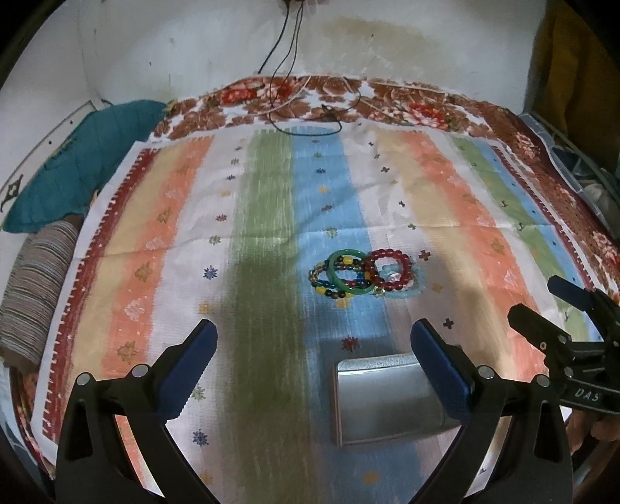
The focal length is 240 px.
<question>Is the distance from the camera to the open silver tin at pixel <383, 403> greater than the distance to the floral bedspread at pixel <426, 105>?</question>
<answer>no</answer>
